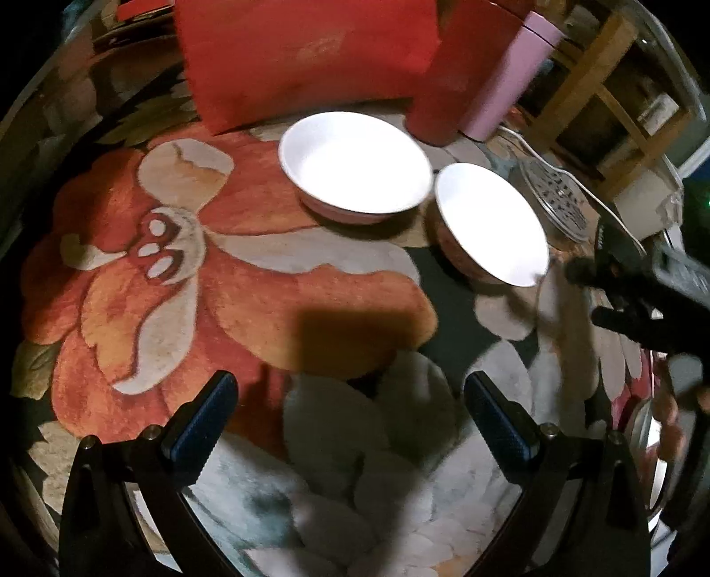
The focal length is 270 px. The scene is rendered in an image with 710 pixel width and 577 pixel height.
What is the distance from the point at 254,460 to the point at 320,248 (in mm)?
150

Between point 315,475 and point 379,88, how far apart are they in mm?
353

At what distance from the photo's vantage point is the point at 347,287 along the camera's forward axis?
0.188 m

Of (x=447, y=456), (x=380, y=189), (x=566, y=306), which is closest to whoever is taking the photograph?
(x=447, y=456)

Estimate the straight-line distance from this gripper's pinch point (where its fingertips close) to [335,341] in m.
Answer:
0.045

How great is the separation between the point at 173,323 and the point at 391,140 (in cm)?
21.1

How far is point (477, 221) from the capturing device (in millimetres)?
219

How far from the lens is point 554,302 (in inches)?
9.39

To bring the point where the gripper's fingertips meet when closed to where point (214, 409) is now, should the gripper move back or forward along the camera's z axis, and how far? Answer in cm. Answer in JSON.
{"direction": "back", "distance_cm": 4.5}

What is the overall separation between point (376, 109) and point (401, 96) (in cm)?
3.6

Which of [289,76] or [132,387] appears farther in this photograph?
[289,76]

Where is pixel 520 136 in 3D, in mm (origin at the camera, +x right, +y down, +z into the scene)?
(266, -253, 321)

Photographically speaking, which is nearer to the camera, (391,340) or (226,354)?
(226,354)

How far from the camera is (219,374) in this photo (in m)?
0.099

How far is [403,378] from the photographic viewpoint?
0.574 ft

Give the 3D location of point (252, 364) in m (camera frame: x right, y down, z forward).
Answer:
(-0.062, 0.042, 0.156)

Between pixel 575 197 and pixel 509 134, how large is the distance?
0.163 meters

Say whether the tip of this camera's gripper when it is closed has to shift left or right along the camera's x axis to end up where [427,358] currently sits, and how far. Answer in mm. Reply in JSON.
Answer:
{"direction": "right", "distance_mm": 52}

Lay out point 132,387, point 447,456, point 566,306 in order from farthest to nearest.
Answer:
point 566,306 → point 447,456 → point 132,387

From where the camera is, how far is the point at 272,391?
15.3 cm

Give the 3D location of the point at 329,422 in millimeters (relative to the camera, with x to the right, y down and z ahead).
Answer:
(-15, 78, 154)

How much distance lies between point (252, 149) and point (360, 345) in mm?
198

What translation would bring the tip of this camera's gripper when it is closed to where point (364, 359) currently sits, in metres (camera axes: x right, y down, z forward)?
(0.007, 0.006, 0.043)

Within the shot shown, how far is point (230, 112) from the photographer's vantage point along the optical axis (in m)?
0.195

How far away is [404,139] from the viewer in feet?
0.634

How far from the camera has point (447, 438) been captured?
166mm
